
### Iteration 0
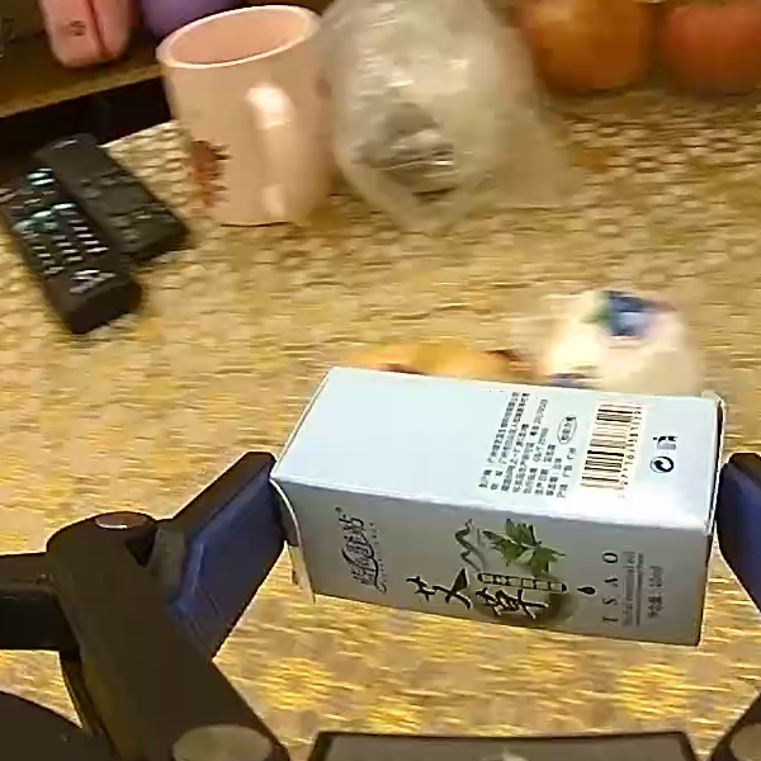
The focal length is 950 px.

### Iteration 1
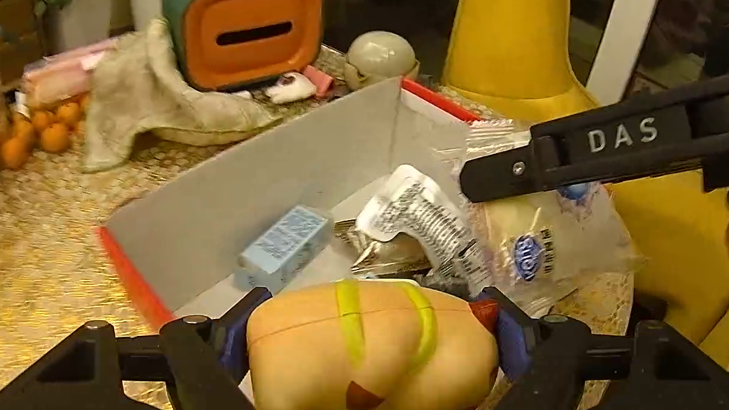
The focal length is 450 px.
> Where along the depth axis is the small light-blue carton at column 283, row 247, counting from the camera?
Looking through the camera, the small light-blue carton at column 283, row 247 is about 32.8 cm away.
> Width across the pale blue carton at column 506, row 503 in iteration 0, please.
To grasp the pale blue carton at column 506, row 503 in iteration 0, the gripper must open about 3.8 cm.
